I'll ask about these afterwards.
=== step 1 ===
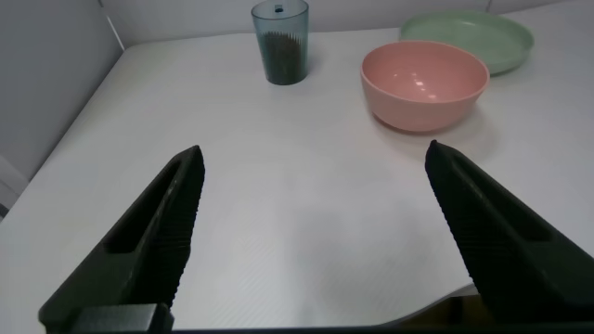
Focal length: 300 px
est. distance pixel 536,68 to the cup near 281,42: 0.415 m.
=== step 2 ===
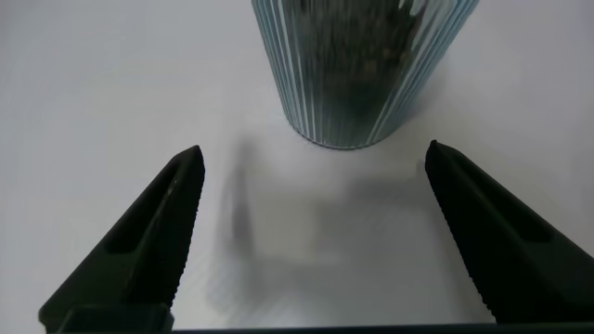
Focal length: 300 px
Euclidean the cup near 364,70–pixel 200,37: 0.155 m.
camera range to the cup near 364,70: 0.101 m.
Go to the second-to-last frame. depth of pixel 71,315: 0.060 m.
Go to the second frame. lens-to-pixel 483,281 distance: 0.087 m.
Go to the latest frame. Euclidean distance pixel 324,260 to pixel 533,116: 0.145 m.
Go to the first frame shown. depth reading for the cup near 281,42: 0.437 m.
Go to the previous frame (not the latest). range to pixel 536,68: 0.480 m.
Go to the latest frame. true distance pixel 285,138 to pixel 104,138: 0.113 m.
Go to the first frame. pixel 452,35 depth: 0.547 m.
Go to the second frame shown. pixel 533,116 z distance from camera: 0.170 m.
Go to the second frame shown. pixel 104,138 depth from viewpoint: 0.185 m.
